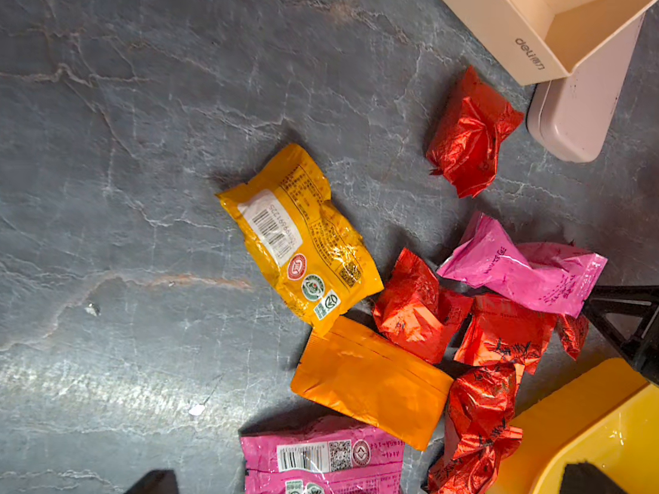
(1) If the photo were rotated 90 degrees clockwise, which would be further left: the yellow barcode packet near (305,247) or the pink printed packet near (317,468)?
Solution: the pink printed packet
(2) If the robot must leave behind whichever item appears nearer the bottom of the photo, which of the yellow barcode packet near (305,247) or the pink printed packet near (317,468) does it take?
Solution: the yellow barcode packet
